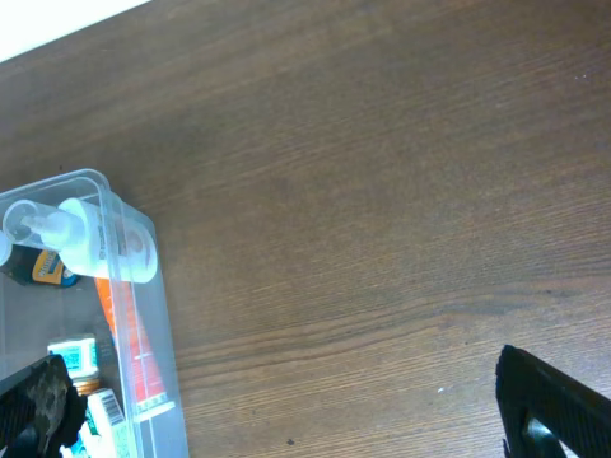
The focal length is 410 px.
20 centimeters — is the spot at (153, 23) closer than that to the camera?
No
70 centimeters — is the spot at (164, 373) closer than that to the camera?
Yes
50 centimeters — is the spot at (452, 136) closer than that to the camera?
Yes
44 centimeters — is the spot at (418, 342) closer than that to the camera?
Yes
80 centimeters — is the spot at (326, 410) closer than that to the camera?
Yes
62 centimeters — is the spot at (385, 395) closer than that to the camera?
Yes
